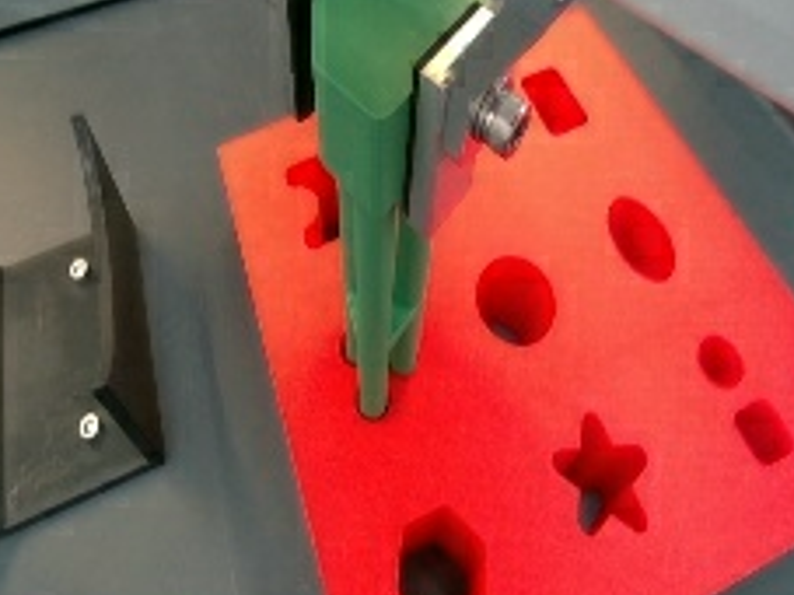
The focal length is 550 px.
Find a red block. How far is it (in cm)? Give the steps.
Pixel: (592, 435)
Edges: (283, 423), (789, 297)
Size in pixels = sqrt((789 - 283)^2 + (423 - 297)^2) = 521 px
Physical size: about 22.8 cm
Depth = focal length * physical size / size in pixels = 550 * 22.8 / 521 = 24.1 cm
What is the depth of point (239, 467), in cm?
27.0
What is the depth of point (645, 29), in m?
0.387
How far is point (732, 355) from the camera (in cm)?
23.4
